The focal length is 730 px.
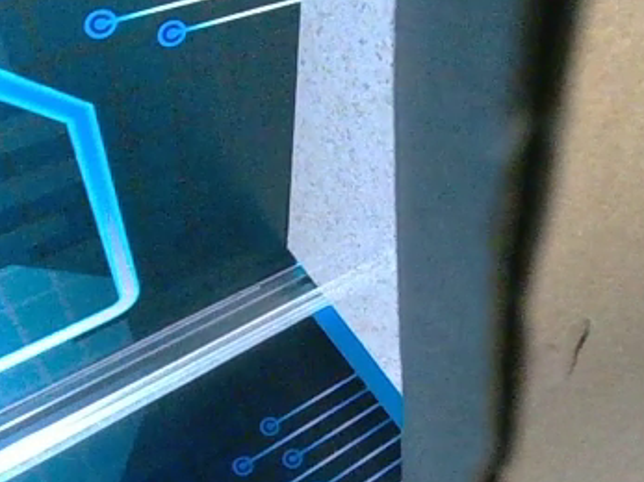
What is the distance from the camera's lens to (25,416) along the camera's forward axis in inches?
24.21

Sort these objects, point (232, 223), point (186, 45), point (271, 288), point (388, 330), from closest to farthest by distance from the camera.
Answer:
point (186, 45), point (388, 330), point (232, 223), point (271, 288)

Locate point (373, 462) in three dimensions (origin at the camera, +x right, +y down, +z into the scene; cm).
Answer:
(4.7, 20.0, 64.1)

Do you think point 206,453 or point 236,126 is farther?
point 206,453

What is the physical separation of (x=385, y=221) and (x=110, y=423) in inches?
12.61

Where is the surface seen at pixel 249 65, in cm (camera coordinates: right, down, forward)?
(-4.6, -11.3, 49.3)

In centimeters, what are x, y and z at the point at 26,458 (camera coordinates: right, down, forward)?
(-24.1, 18.0, 61.5)

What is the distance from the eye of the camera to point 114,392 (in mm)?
635

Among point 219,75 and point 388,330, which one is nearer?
point 219,75

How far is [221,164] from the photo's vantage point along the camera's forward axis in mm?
549

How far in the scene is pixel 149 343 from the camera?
660mm

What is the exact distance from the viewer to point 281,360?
698 mm

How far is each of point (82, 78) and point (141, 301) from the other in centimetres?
23.3

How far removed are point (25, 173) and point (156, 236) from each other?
0.417ft

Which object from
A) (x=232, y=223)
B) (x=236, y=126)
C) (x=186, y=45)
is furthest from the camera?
(x=232, y=223)

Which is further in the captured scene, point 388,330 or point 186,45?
point 388,330

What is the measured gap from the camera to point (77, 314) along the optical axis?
1.912 feet

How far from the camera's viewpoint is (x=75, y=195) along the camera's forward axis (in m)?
0.494

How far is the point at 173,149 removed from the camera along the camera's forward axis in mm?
512

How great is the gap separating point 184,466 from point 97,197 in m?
0.256

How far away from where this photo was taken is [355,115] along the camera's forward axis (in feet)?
1.554

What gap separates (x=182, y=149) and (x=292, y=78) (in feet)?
0.294

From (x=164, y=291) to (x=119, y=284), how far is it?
5.0 centimetres
